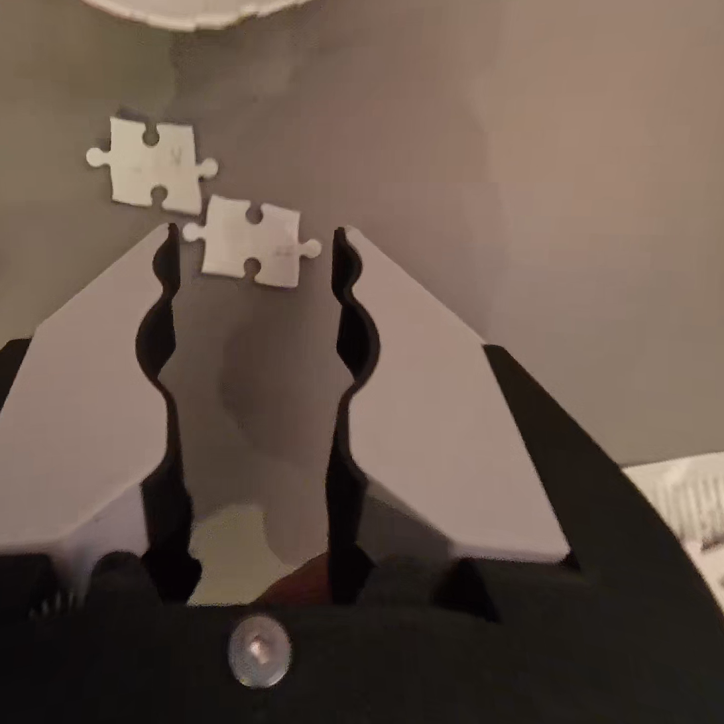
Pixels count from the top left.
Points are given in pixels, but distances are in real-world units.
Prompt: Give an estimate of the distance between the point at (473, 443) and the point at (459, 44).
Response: Somewhere around 141 mm.

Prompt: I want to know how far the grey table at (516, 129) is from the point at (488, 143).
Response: Best guess: 10 mm.

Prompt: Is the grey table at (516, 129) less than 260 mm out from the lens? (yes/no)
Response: yes

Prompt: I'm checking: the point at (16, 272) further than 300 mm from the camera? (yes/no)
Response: no

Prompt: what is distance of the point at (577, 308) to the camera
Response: Around 183 mm.

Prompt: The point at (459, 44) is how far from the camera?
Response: Roughly 166 mm from the viewpoint.

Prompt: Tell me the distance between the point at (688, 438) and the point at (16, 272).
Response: I'd say 217 mm.

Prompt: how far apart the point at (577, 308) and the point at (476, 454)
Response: Just about 118 mm.

